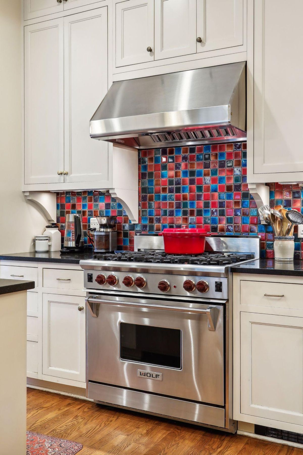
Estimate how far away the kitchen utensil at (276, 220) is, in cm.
245.7
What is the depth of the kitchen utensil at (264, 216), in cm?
246.3
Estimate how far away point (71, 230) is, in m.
3.213
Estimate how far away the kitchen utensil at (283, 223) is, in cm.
246.1
